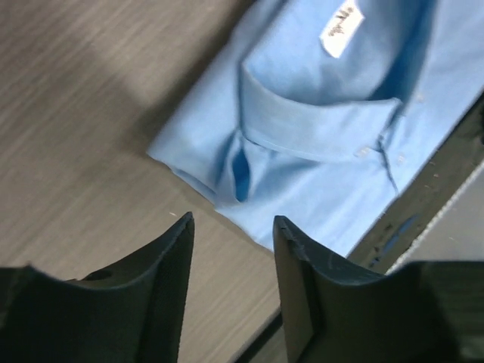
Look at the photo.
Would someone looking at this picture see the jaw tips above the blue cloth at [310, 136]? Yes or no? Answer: no
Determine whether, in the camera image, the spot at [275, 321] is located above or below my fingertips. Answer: below
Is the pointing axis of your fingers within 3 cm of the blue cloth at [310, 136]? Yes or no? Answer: no
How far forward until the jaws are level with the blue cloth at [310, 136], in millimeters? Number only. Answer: 52
